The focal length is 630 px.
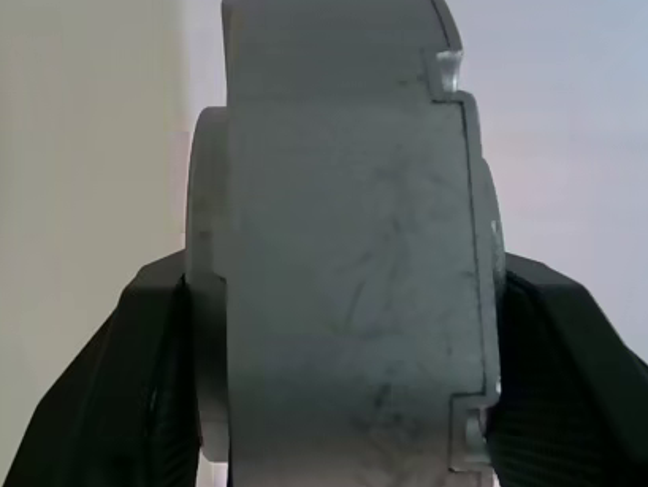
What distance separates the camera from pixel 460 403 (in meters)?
0.074

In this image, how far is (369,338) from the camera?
0.235 ft

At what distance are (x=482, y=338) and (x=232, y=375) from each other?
2.8 centimetres

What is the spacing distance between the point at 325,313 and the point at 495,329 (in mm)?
19

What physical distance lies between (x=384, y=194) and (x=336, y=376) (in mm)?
22

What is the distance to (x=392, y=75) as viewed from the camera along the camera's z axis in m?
0.081

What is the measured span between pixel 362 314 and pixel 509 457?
30 millimetres

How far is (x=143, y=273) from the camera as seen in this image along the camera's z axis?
86 millimetres

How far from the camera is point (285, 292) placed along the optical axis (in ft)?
0.232

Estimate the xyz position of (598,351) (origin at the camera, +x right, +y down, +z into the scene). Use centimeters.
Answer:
(2.9, 1.2, 7.1)

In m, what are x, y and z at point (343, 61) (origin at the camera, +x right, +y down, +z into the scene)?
(0.002, -0.024, 0.082)

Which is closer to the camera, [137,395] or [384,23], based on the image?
[137,395]

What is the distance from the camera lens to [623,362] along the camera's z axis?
0.230 feet

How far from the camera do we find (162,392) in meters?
0.067

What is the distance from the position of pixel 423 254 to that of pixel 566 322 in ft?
0.058

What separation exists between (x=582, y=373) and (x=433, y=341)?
0.015 meters

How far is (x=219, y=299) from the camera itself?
77 mm

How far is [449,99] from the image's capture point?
3.13 inches

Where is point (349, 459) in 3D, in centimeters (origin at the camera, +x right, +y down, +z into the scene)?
(0.3, 2.5, 7.5)
